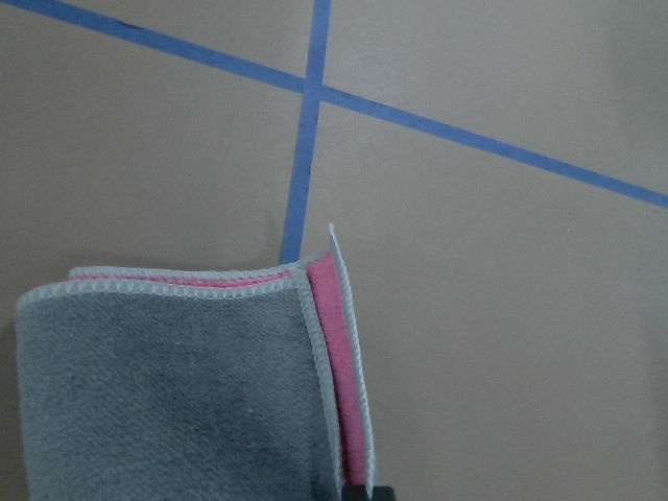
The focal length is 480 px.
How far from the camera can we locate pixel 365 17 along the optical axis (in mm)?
294

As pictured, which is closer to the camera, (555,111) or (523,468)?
(523,468)

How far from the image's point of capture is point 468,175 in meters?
0.29

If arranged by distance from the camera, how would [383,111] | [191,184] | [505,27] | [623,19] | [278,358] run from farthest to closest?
[623,19], [505,27], [383,111], [191,184], [278,358]

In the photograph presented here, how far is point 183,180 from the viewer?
230mm

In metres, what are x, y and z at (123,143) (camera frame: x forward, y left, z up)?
(0.224, 0.097, 0.051)

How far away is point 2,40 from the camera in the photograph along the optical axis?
21.6 cm

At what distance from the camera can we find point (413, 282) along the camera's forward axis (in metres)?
0.26

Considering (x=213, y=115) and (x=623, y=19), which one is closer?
(x=213, y=115)

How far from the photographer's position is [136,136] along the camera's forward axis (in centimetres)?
22.7

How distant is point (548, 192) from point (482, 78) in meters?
0.09

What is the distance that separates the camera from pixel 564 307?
29.6cm

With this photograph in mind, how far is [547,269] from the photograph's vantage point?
298mm

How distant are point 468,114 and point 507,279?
106mm

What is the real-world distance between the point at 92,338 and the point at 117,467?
0.05 metres

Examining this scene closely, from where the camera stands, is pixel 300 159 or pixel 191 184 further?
pixel 300 159

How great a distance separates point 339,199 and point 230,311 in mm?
88

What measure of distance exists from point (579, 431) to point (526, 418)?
3.9 cm

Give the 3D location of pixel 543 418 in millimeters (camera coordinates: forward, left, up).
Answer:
(271, -117, -93)

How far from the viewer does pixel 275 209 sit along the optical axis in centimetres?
24.3

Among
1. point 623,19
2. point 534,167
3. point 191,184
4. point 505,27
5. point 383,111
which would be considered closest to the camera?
point 191,184

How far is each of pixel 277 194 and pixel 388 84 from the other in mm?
103

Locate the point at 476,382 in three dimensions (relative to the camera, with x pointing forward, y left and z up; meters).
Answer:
(0.260, -0.077, -0.070)
